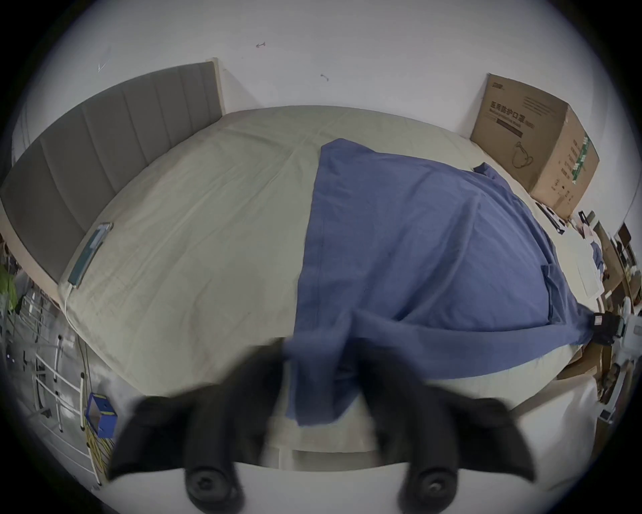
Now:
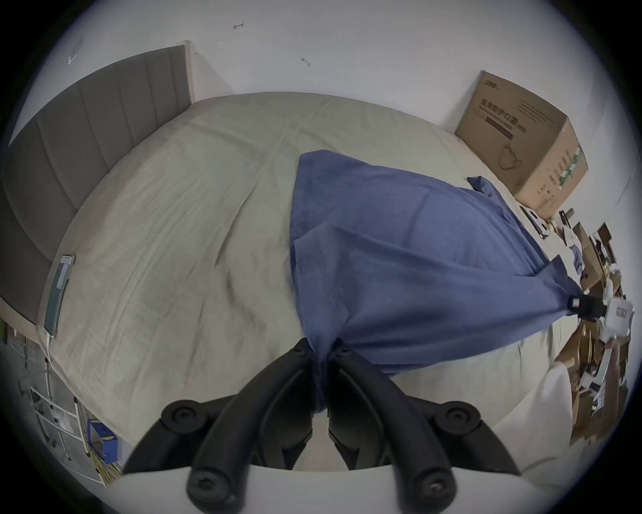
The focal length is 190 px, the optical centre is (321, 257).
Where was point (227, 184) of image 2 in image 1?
[258, 169]
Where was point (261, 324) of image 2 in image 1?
[279, 260]
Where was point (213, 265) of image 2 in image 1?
[244, 220]
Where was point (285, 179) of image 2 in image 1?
[307, 165]
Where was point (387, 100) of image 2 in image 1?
[402, 110]
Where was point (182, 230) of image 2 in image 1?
[218, 198]
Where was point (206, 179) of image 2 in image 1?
[240, 166]
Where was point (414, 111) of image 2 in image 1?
[428, 119]
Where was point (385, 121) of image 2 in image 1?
[399, 126]
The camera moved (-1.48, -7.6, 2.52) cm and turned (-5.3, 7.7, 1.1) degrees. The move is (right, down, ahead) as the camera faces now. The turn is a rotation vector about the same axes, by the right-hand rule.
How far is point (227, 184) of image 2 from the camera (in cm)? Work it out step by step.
Same point in image 1: (258, 169)
Lens distortion: too large to triangulate
Estimated depth ≈ 25.7 cm
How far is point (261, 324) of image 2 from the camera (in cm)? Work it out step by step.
Same point in image 1: (279, 260)
Lens distortion: small
With the camera's turn undone = (279, 260) rotated by (5.3, -7.7, -1.1) degrees = (251, 243)
Parallax in y = 243 − 324 = -81 px
Pixels from centre = 243 − 257 = -14 px
Depth = (focal length × move down − pixels from centre × move ahead) / parallax = (190 × (-7.6) − (-14) × 2.52) / (-81) = (-1444 − (-35.28)) / (-81) = -1408.72 / (-81) = 17.4 cm
